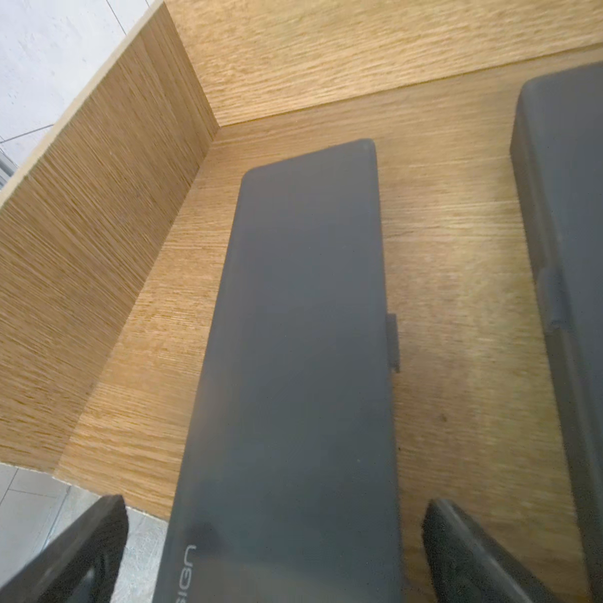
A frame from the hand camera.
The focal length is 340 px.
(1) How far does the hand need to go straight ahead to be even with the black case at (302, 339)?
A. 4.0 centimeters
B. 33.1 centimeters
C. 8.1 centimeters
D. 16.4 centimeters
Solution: A
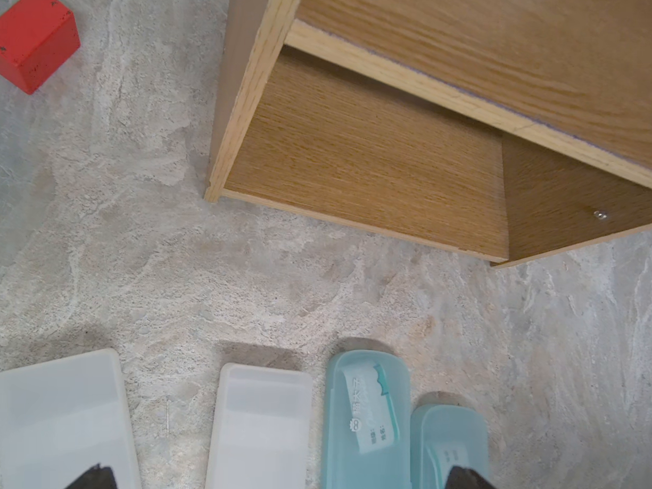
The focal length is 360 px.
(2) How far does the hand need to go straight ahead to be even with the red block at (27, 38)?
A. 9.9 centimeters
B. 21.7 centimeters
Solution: B
